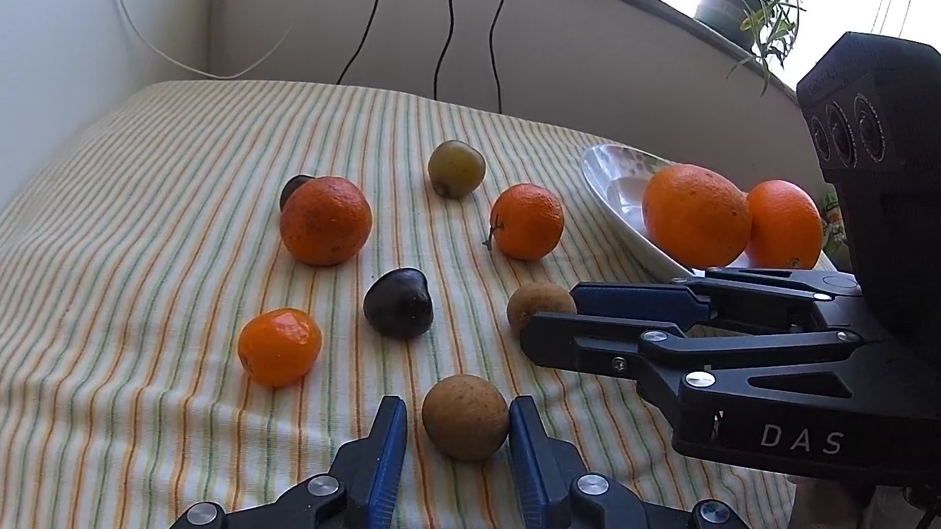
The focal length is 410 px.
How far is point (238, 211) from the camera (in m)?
0.18
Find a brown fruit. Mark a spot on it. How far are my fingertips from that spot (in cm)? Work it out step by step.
Where the fingertips would meet: pixel (456, 407), depth ~ 13.1 cm
Brown fruit: pixel (464, 418), depth ~ 11.0 cm
Forward = object depth - fingertip depth = 11.0 - 13.1 = -2.1 cm
Right of the fingertips ~ 0.2 cm
Down from the fingertips ~ -0.2 cm
Straight-line distance = sqrt(forward**2 + right**2 + down**2) = sqrt((-2.1)**2 + 0.2**2 + (-0.2)**2) = 2.1 cm
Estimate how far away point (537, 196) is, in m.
0.18
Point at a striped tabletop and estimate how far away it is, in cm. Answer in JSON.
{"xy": [133, 426], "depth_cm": 9.2}
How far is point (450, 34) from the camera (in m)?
0.41
